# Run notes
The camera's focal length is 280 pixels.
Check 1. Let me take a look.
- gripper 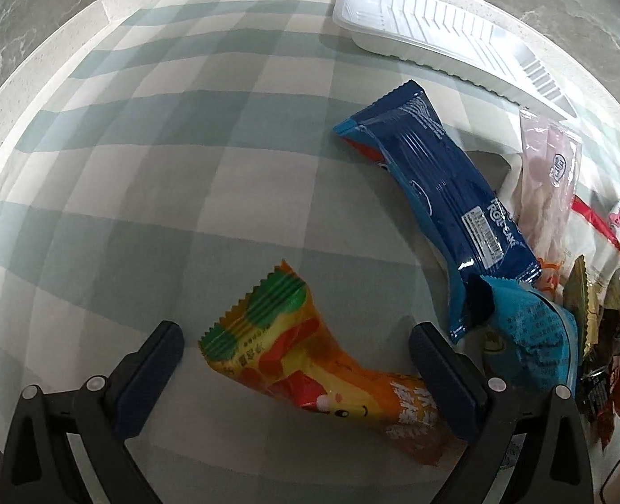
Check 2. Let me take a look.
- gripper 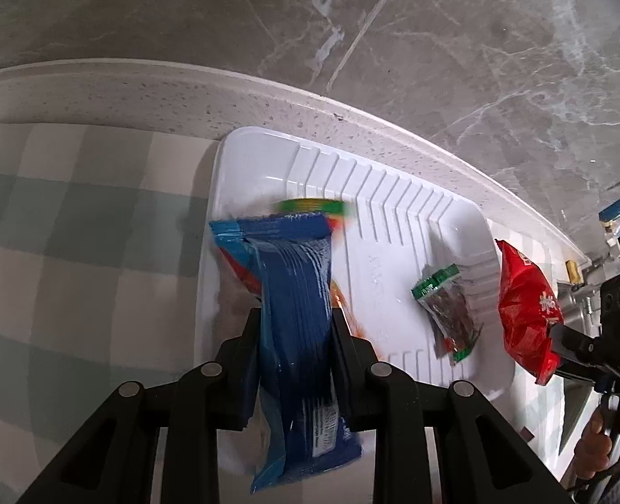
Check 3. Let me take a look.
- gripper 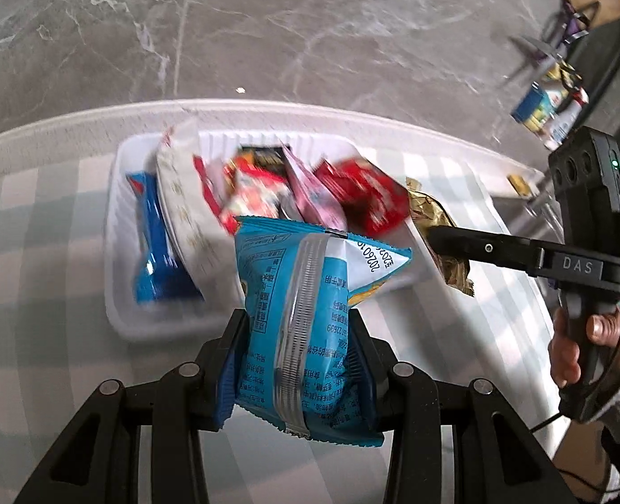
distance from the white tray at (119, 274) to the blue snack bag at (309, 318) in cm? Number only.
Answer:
17.7
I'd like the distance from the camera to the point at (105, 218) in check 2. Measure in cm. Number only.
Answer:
14.9
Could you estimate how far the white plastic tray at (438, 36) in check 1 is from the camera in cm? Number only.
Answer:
25.0
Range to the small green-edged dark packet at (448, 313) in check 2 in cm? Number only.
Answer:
22.8
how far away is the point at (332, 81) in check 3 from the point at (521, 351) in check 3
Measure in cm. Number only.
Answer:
51.0
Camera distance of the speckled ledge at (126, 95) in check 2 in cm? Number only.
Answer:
14.5
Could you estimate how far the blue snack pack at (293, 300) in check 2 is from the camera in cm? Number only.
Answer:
10.1
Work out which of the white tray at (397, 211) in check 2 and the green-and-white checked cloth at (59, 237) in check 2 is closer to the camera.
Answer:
green-and-white checked cloth
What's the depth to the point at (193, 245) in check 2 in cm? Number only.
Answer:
17.3
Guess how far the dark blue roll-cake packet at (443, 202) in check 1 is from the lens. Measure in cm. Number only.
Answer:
12.7
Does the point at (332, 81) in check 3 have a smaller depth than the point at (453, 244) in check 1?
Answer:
No.
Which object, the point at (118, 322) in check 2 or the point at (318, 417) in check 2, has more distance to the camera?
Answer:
point at (118, 322) in check 2
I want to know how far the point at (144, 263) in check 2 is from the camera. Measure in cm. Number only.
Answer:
15.4
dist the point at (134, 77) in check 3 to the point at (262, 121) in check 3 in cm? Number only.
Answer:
16.9
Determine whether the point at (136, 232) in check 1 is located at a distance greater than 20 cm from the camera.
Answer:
No.
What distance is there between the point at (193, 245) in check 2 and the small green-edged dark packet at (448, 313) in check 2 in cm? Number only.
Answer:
22.1
